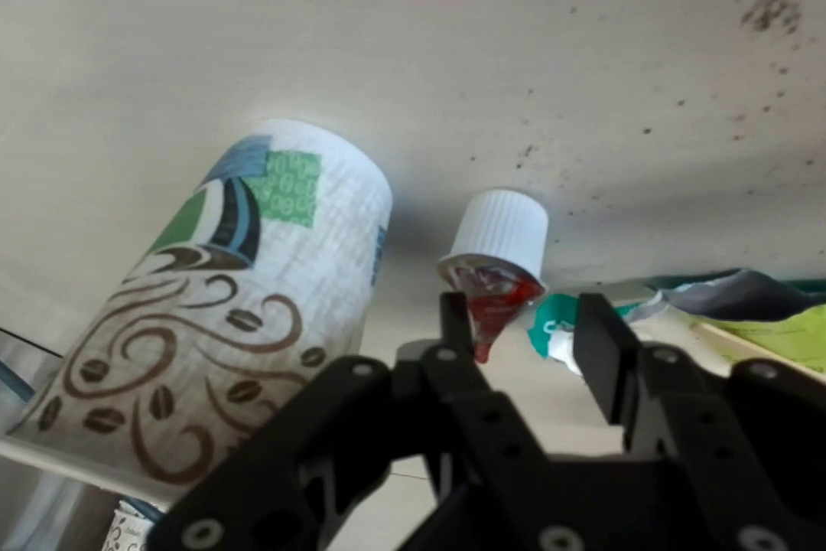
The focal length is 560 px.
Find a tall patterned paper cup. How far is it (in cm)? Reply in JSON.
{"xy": [235, 308], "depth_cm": 13.9}
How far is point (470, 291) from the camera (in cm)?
18.1
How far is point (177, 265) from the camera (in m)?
0.145
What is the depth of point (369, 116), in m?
0.167
